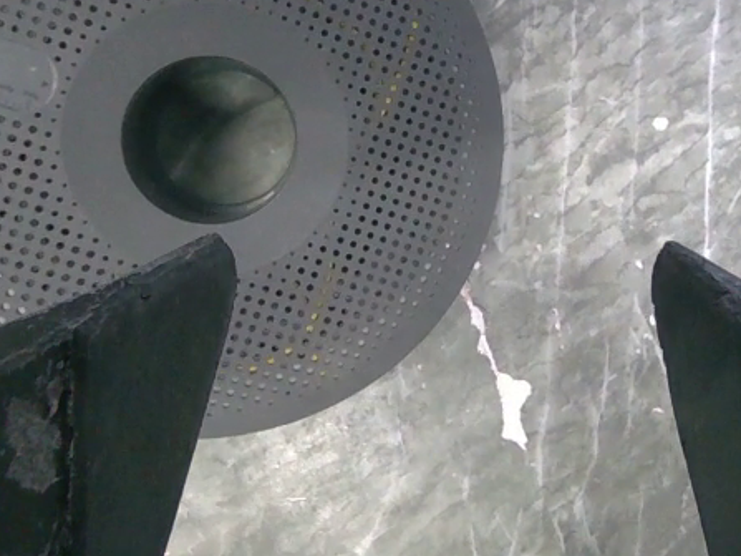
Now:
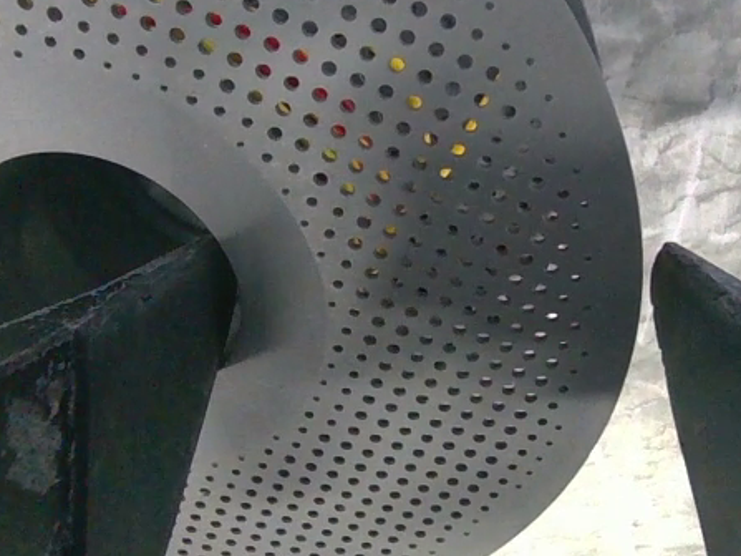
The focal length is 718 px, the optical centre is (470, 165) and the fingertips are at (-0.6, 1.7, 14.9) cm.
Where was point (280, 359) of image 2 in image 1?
[319, 174]
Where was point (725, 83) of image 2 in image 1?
[516, 73]
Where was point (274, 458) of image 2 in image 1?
[313, 249]
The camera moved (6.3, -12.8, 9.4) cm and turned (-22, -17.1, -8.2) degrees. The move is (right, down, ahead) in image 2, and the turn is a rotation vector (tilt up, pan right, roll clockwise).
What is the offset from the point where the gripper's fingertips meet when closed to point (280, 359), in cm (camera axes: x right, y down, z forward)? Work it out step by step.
In image 1: (319, 174)
Lens distortion: small
Corrected for the turn = (319, 174) rotated by (22, 17.1, 8.2) degrees = (556, -121)
Disparity in y = -121 - 359 = -480 px
Pixels from centre = -121 - 165 = -286 px
Depth = (focal length * move down - pixels from centre * move ahead) / disparity = (718 * (-12.8) - (-286) * 9.4) / (-480) = (-9190.4 - (-2688.4)) / (-480) = -6502 / (-480) = 13.5 cm
Right of the camera = (x - centre x) * depth / focal length = (280 - 470) * 13.5 / 718 = -3.6 cm
Down from the camera = (y - centre y) * depth / focal length = (359 - 165) * 13.5 / 718 = 3.6 cm
From the fingertips = (right, down, depth) - fingertips = (-3.6, 3.6, 13.5) - (-0.6, 1.7, 14.9) = (-3.0, 1.9, -1.4) cm
Between the fingers? maybe
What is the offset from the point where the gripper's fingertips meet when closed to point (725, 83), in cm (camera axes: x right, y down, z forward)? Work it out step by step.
In image 1: (516, 73)
Lens distortion: small
Corrected for the turn = (516, 73) rotated by (22, 17.1, 8.2) degrees = (807, -232)
Disparity in y = -232 - 83 = -315 px
Pixels from centre = -232 - 165 = -397 px
Depth = (focal length * move down - pixels from centre * move ahead) / disparity = (718 * (-12.8) - (-397) * 9.4) / (-315) = (-9190.4 - (-3731.8)) / (-315) = -5458.6 / (-315) = 17.3 cm
Right of the camera = (x - centre x) * depth / focal length = (725 - 470) * 17.3 / 718 = 6.1 cm
Down from the camera = (y - centre y) * depth / focal length = (83 - 165) * 17.3 / 718 = -2.0 cm
From the fingertips = (right, down, depth) - fingertips = (6.1, -2.0, 17.3) - (-0.6, 1.7, 14.9) = (6.7, -3.7, 2.4) cm
Between the fingers? no
